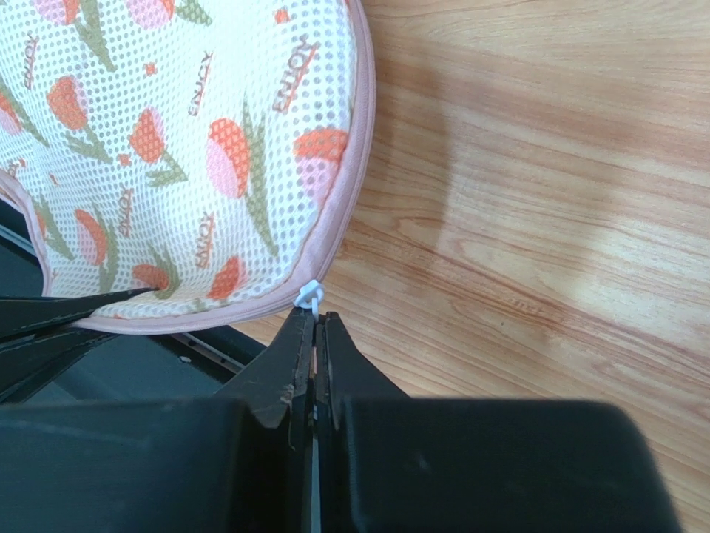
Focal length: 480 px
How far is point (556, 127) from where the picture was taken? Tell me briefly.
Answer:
15.8 cm or so.
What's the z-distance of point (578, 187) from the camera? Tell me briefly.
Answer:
Its depth is about 15.7 cm.
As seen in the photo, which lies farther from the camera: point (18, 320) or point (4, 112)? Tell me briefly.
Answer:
Point (4, 112) is the farther one.
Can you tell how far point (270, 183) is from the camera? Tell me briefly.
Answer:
14.3 cm or so.
